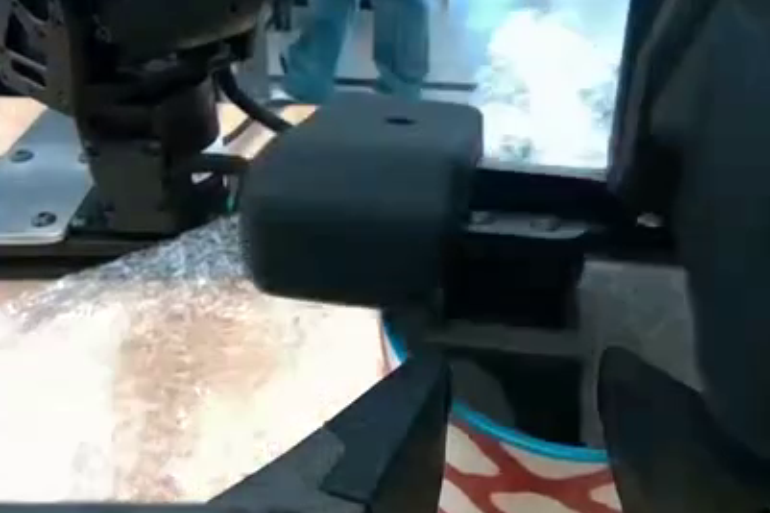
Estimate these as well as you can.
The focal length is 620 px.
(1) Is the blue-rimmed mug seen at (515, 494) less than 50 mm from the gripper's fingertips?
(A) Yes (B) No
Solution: A
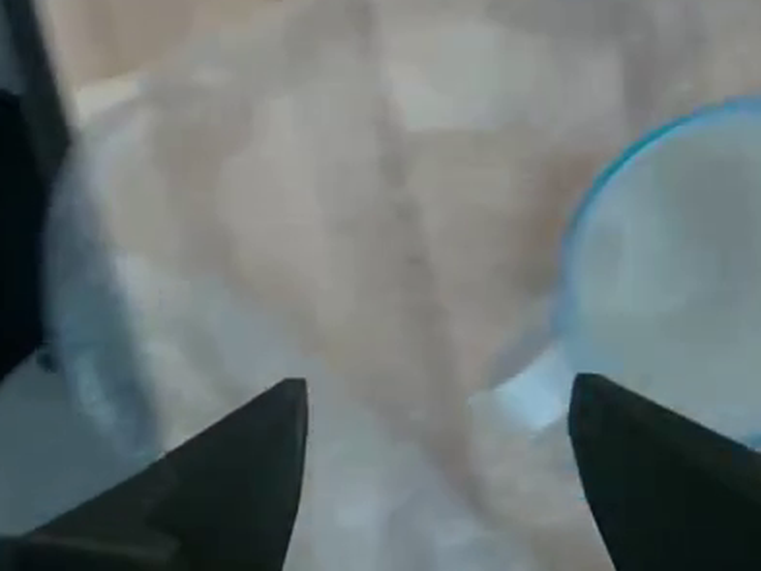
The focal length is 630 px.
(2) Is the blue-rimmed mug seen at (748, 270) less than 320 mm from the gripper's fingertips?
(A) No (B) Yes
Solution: B
